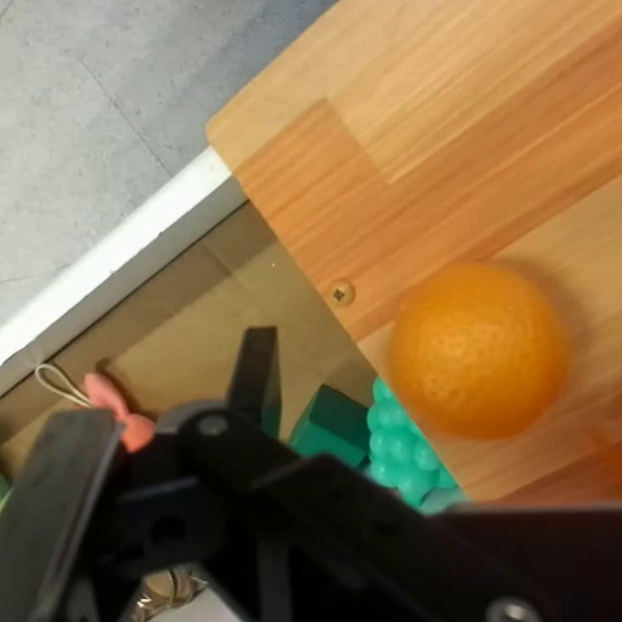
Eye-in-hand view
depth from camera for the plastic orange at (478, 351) Roughly 15.3 centimetres from the viewpoint.
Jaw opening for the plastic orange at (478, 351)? 4.2 centimetres, roughly.
